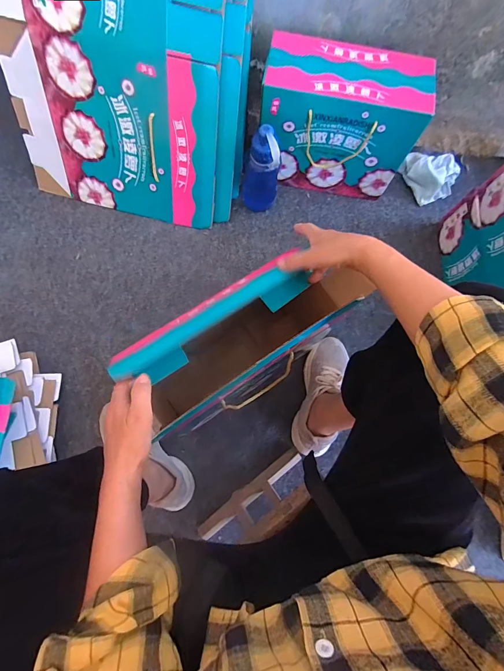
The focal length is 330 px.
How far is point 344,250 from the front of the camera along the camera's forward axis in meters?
0.386

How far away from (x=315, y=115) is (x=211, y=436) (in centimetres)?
71.6

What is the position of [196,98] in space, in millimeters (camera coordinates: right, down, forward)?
(-106, -453, 625)

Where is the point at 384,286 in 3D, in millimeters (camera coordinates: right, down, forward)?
(143, -53, 355)

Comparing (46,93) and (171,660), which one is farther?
(46,93)

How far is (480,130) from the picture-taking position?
0.928 metres

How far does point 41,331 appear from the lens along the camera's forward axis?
2.474 feet

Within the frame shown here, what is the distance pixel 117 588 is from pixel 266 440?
1.535 feet

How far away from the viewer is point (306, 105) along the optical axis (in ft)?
2.210

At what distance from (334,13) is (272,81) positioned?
241mm

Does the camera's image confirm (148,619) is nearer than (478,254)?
Yes

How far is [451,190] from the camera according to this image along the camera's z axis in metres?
0.914

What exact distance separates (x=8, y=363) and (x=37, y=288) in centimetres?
20.1

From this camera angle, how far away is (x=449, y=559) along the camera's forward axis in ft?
1.093

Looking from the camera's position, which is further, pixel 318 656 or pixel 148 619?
pixel 148 619

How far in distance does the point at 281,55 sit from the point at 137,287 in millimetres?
573

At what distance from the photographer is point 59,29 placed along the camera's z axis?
0.590 metres

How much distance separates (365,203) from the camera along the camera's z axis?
89.2 cm

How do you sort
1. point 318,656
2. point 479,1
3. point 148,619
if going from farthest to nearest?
point 479,1
point 148,619
point 318,656

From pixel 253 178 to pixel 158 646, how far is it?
82.1 centimetres

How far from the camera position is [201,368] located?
2.425 feet

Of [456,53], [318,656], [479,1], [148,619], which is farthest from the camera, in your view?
[456,53]

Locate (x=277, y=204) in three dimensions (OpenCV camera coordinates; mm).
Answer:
(69, -352, 881)
